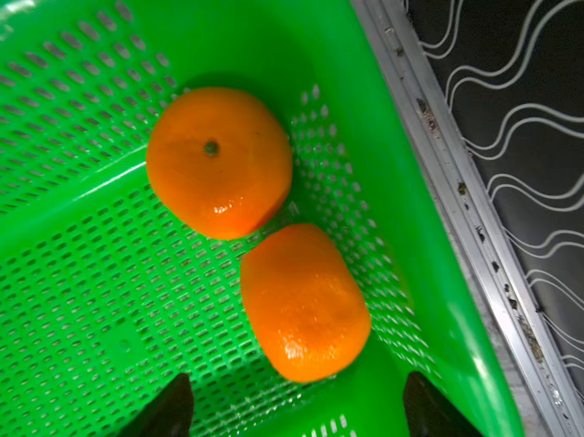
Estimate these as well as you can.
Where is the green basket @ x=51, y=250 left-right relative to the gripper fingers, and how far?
Left by 6.5 inches

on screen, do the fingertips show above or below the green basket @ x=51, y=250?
Below

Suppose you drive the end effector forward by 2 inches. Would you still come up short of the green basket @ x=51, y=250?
Yes

